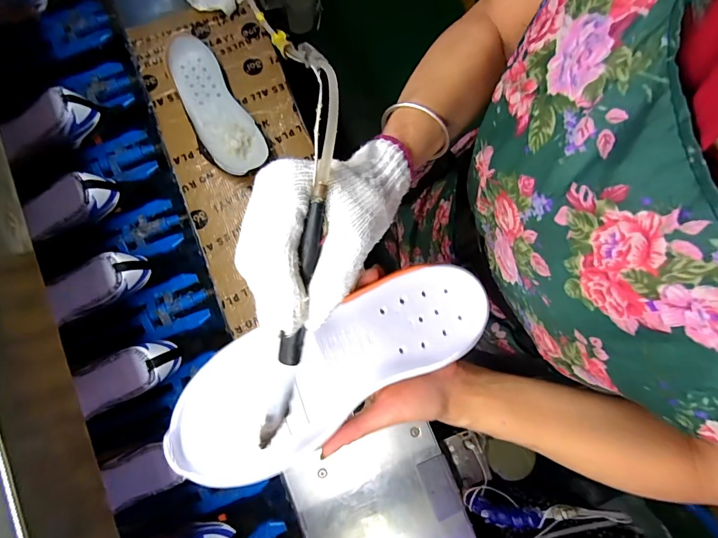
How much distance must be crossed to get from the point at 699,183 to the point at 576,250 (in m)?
0.063

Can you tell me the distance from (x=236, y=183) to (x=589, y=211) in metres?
0.568

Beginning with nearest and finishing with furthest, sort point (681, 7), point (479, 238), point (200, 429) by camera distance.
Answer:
point (681, 7) → point (200, 429) → point (479, 238)

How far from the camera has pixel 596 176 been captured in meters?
0.201

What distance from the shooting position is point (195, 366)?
0.643 metres

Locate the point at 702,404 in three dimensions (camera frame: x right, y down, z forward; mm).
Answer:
(169, 67, 194)

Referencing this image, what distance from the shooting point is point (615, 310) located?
0.207m

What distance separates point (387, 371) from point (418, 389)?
0.128ft

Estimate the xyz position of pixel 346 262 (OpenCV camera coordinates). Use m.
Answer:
(-0.007, -0.004, 0.235)

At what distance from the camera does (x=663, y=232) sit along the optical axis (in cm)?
18.1

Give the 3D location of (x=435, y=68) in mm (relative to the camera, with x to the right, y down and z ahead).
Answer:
(65, -172, 338)

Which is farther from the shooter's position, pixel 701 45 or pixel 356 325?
pixel 356 325

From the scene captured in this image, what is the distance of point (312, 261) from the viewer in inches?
9.19

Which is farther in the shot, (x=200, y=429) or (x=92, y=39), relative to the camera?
(x=92, y=39)

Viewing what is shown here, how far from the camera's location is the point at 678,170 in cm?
17.2

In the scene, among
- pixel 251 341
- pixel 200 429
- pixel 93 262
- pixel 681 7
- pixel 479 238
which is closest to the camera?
pixel 681 7

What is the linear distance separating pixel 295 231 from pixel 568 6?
0.187 meters

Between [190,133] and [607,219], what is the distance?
2.120 ft

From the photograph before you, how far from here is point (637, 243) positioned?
191mm

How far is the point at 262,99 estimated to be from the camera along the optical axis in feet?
2.247

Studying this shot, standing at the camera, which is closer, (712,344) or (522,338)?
(712,344)

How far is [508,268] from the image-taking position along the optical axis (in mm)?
298

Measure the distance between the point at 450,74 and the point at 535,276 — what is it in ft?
0.612
